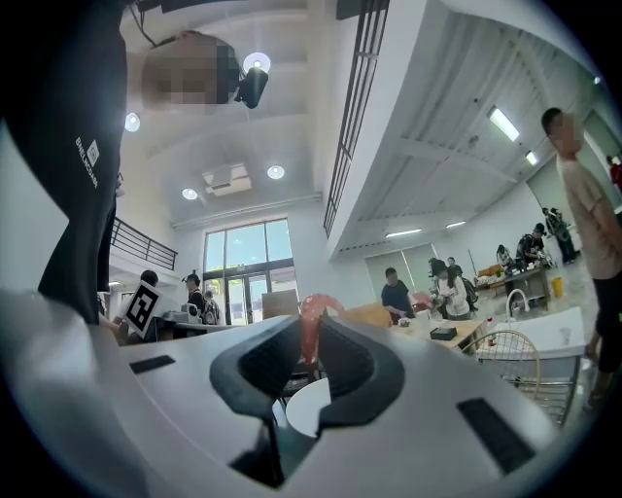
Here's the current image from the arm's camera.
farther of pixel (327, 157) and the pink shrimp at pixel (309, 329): pixel (327, 157)
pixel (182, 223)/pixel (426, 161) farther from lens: pixel (182, 223)
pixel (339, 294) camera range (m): 4.29
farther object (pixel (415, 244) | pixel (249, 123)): pixel (415, 244)
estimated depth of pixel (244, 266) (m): 4.90
